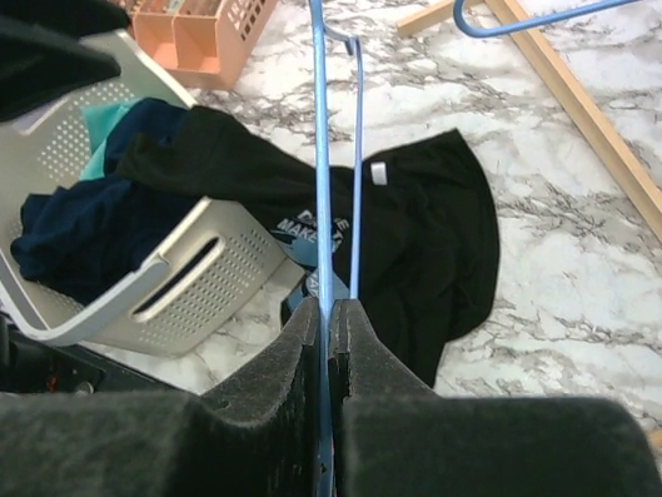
What's the camera depth reading for the point at (94,23)?

Its depth is about 307 millimetres.

The black t-shirt at (432,237) — depth?

Maybe 551 millimetres.

Locate the marble table and estimate the distance from the camera (mm).

(601,281), 503 millimetres

Give a pixel on a white laundry basket, and its distance along the optical axis in mm.

(188,281), 499 millimetres

What is the depth value of the point at (242,113)?

751 millimetres or so.

